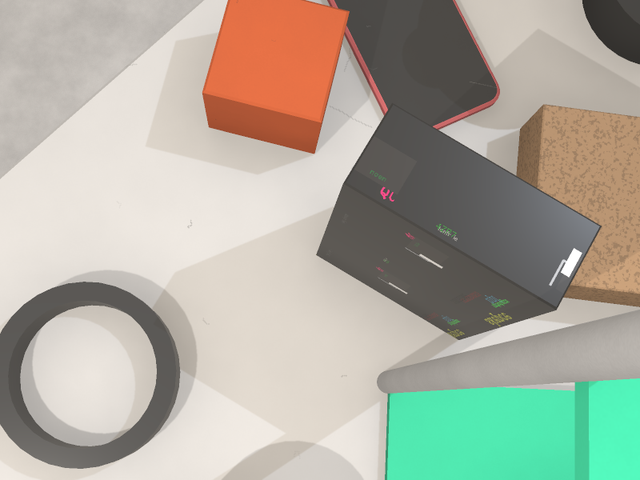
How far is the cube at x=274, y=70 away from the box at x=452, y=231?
The distance is about 166 mm.
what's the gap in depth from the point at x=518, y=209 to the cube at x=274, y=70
The cube at x=274, y=70 is farther by 119 mm.
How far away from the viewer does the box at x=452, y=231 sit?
344 mm from the camera.
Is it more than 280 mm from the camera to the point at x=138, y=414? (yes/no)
Yes
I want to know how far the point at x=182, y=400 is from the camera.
496 mm, roughly.
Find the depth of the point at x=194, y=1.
Its depth is about 1411 mm.
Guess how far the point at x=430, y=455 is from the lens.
Maybe 491 mm.
